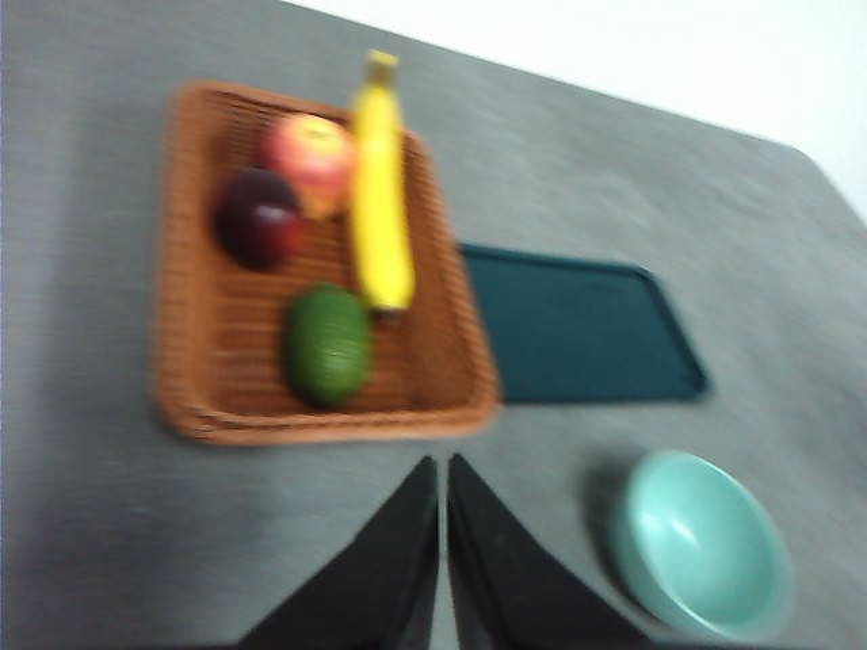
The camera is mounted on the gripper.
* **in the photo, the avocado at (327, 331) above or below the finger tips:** Above.
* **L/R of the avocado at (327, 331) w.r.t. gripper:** Left.
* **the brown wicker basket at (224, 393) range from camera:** 37.0 centimeters.
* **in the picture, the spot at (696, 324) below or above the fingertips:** Above.
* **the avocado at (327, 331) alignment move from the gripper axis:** Left by 7.0 centimeters / down by 5.9 centimeters.
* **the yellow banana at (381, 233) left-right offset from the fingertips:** Left by 4.7 centimeters.
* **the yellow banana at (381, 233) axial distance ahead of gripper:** 33.9 centimeters.
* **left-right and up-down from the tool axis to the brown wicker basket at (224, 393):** Left by 13.3 centimeters / down by 9.7 centimeters.
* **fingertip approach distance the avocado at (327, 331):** 23.4 centimeters.
